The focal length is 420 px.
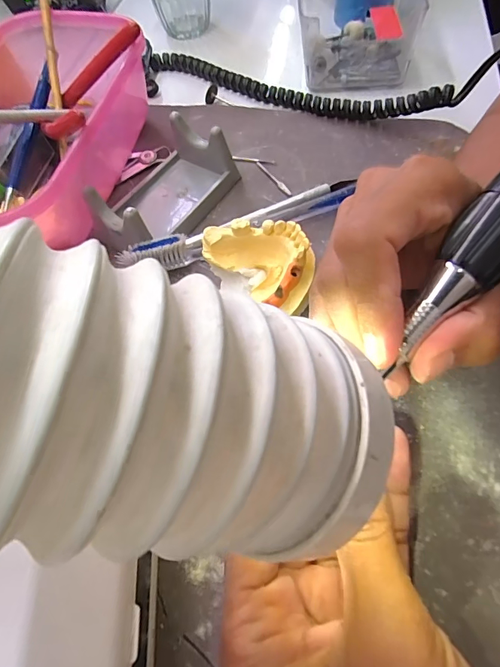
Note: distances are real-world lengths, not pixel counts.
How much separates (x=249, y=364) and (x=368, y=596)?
82 millimetres

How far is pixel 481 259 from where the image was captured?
0.455 ft

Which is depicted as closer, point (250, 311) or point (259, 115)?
point (250, 311)

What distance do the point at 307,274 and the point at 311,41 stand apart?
9.62 inches

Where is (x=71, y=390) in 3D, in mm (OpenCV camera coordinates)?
(-26, 8, 63)

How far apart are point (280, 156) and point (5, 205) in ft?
0.624

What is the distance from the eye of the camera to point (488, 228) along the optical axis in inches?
5.46

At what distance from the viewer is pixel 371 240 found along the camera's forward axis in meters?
0.131

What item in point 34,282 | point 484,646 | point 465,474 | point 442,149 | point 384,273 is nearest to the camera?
point 34,282

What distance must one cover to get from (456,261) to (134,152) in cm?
26.7

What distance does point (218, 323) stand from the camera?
0.252ft

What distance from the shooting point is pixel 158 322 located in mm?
69

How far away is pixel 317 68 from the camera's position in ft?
1.101

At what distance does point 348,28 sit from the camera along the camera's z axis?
0.346 m

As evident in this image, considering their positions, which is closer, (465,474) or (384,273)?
(384,273)

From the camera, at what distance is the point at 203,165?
296 millimetres

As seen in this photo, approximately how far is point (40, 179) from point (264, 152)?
0.172m

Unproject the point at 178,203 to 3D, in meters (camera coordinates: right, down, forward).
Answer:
(-0.049, -0.093, 0.286)

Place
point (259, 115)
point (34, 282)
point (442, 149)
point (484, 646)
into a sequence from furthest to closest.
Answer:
point (259, 115), point (442, 149), point (484, 646), point (34, 282)

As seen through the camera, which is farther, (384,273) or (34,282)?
(384,273)

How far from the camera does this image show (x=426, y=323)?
143 millimetres

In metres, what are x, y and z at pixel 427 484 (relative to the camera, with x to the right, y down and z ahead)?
(0.081, 0.067, 0.192)

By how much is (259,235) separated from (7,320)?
18.2 centimetres
